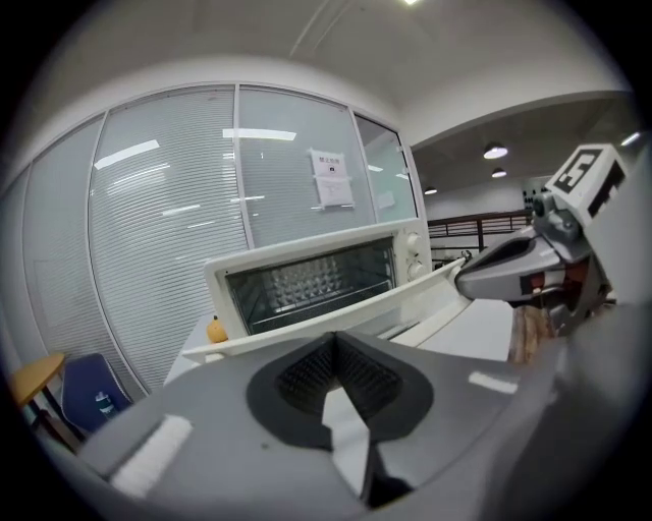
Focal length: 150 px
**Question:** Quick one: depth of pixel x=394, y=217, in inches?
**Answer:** 61.3

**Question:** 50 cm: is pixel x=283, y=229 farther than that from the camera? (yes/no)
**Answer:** Yes.

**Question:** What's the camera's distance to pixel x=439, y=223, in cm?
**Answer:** 176.5

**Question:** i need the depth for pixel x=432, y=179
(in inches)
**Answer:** 177.6

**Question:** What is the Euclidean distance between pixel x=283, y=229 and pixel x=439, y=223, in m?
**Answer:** 2.000

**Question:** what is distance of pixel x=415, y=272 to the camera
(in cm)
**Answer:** 28.8

